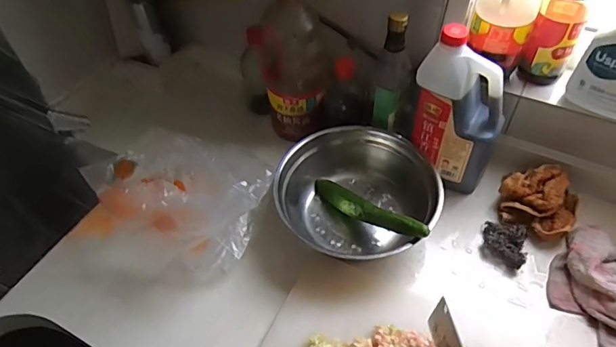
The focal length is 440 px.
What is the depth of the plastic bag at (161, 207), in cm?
68.2
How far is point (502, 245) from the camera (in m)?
0.666
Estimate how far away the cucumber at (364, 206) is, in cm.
68.7
